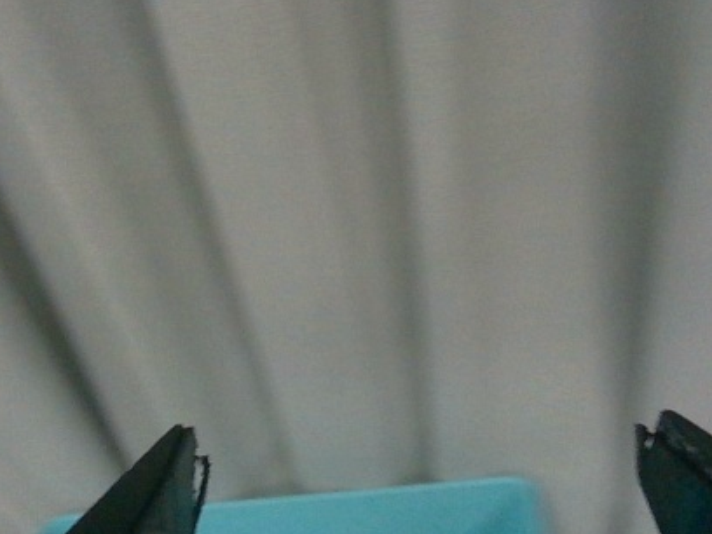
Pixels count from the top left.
- which is deeper the point at 51,520 or the point at 376,56
a: the point at 376,56
b: the point at 51,520
- b
- Depth estimate for the point at 213,219, please.
a: 0.154 metres
b: 0.308 metres
- b
- Which is closer to the camera if you compare the point at 390,381 and the point at 458,119?
a: the point at 390,381
b: the point at 458,119
- b
- camera distance: the point at 339,46 less than the point at 185,194?
a: No
b: Yes
- b
